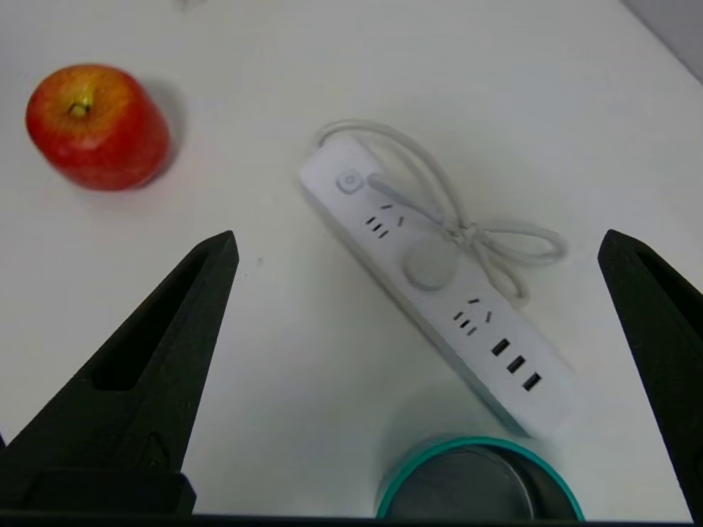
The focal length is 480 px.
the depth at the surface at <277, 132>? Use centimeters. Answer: Around 37.2cm.
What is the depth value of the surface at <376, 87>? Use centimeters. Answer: Somewhere near 38.5cm.
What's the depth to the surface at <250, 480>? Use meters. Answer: 0.306m, roughly.
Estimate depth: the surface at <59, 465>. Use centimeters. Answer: Close to 6.3cm.
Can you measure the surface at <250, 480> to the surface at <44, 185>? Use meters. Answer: Looks like 0.263m.
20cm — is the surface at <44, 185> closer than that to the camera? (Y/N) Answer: N
